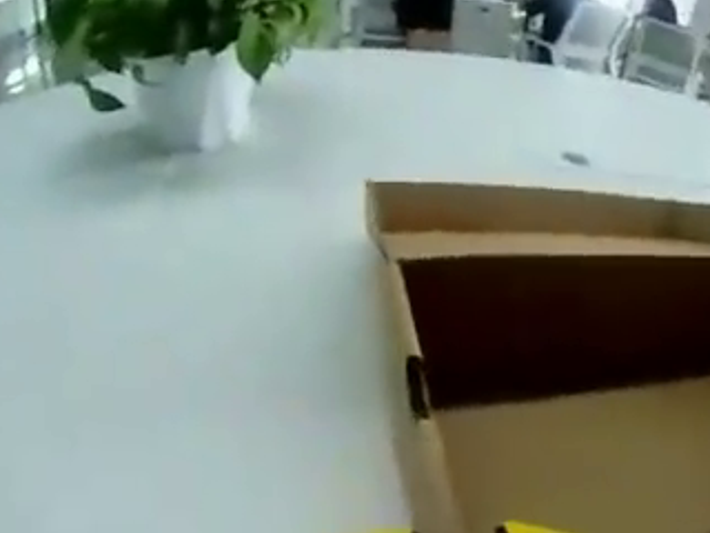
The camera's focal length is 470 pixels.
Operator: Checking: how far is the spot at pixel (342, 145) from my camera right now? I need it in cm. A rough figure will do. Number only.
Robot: 54
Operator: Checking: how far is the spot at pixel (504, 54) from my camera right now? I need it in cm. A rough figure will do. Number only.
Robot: 281
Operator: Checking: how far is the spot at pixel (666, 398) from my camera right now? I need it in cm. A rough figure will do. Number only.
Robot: 24
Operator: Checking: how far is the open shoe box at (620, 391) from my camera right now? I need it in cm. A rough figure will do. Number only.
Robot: 25
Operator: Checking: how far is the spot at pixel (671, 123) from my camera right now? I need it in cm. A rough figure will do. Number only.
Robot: 75
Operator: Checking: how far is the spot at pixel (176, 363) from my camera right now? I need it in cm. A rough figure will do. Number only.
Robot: 28
